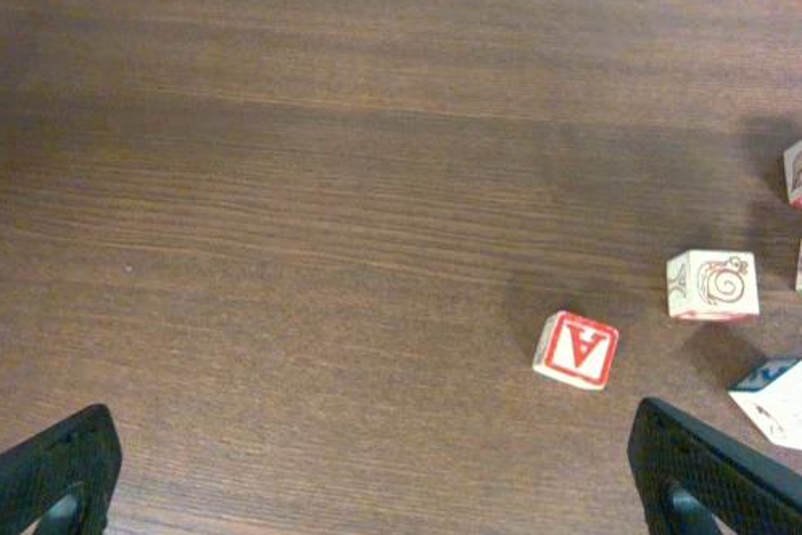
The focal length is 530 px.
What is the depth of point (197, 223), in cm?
33.2
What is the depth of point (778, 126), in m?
0.31
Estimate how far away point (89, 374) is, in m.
0.31
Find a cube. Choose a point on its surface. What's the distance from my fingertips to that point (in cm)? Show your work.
Where the fingertips would meet: at (371, 432), depth: about 9.5 cm
Cube: at (578, 340), depth: about 25.6 cm
Ahead = object depth - fingertip depth = 25.6 - 9.5 = 16.1 cm
Right of the fingertips: about 10.0 cm
Down from the fingertips: about 1.2 cm
Distance = sqrt(ahead^2 + right^2 + down^2) = sqrt(16.1^2 + 10.0^2 + 1.2^2) = 19.0 cm
